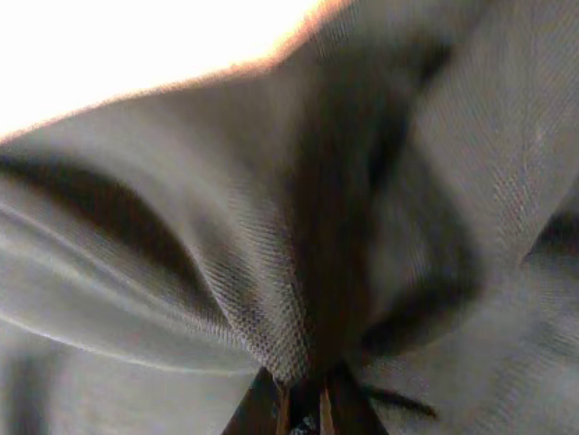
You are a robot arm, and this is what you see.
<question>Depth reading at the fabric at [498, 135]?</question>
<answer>0.104 meters.</answer>
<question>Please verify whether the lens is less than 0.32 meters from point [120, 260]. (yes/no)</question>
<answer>Yes.</answer>
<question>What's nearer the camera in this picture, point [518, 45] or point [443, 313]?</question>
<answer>Point [518, 45].</answer>
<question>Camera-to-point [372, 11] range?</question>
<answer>0.108 meters.</answer>
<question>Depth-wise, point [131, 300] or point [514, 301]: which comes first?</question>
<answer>Point [514, 301].</answer>
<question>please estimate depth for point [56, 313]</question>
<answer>0.197 meters.</answer>
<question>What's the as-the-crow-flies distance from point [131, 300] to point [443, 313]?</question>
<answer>0.115 meters.</answer>
